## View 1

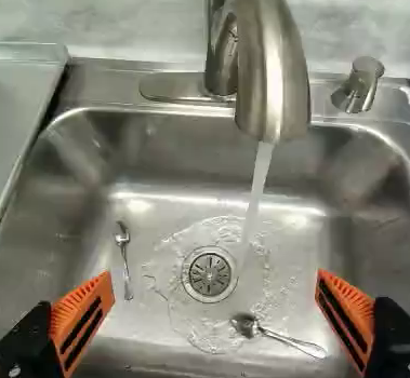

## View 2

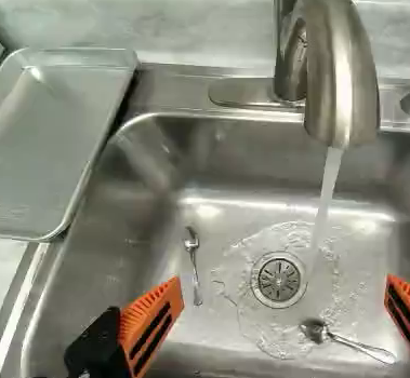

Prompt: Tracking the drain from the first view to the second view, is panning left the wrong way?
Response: Yes

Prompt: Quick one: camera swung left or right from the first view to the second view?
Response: Left

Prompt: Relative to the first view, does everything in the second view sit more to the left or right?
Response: Right

